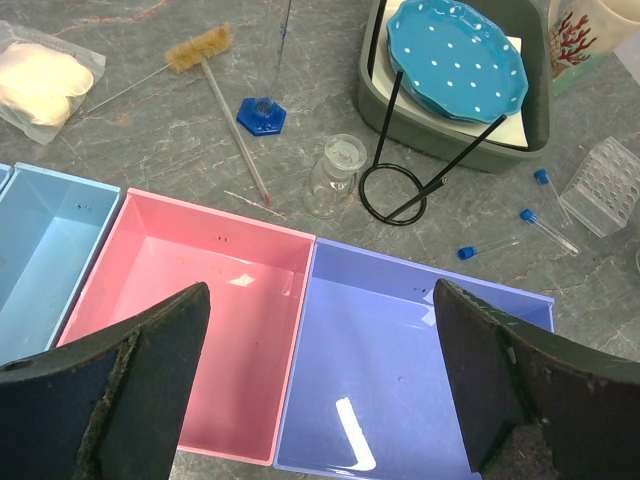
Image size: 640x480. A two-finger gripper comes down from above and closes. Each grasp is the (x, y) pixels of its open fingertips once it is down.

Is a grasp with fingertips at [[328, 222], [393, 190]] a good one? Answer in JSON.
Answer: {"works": false, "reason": "misses"}

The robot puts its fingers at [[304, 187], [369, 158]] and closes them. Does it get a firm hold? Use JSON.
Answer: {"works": true}

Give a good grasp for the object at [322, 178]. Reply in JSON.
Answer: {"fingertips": [[307, 157], [365, 185]]}

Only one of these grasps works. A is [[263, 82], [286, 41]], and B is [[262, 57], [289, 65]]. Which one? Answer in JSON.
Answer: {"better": "B", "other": "blocked"}

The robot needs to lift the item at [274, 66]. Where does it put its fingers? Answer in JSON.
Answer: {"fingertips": [[262, 58], [288, 64]]}

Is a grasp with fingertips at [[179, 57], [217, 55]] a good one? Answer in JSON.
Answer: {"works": false, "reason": "too_narrow"}

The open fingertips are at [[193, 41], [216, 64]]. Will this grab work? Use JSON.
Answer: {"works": true}

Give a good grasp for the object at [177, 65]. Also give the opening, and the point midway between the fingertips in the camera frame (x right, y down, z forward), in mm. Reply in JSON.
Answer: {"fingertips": [[186, 37], [226, 67]], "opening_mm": 64, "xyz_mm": [-142, -227, 466]}

